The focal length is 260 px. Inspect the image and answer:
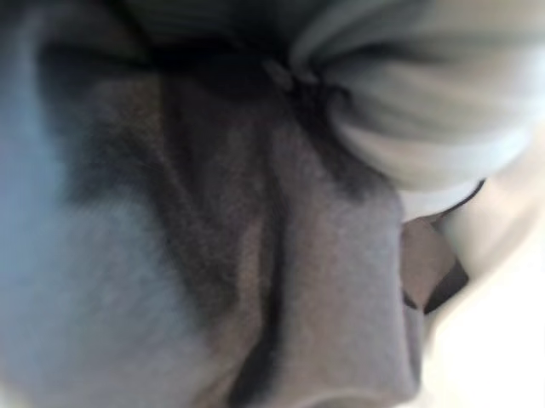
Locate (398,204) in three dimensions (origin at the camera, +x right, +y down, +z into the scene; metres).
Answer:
(0.036, -0.002, 0.078)

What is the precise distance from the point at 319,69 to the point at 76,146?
0.061 m

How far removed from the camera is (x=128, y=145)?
6.2cm

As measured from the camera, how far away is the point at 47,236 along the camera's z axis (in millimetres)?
54

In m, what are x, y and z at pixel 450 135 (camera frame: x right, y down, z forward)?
(0.044, -0.019, 0.066)

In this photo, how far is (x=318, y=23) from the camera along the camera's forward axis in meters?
0.056

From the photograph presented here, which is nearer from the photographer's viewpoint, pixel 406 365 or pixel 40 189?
pixel 40 189

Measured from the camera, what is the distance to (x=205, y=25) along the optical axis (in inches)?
2.74

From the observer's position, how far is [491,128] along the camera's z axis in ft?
0.209

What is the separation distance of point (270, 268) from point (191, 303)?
0.021 metres

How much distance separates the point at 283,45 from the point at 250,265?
0.190 ft

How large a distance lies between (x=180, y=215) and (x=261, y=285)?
0.027 m

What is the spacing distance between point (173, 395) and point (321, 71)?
8.8 centimetres

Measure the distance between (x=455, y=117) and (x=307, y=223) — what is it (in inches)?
1.71

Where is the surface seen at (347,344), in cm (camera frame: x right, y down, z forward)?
(1.8, 3.6, 7.0)

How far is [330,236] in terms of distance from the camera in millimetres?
69

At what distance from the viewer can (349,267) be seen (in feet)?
0.229

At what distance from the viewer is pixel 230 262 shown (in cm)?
6.5

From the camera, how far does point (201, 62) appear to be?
0.239 feet
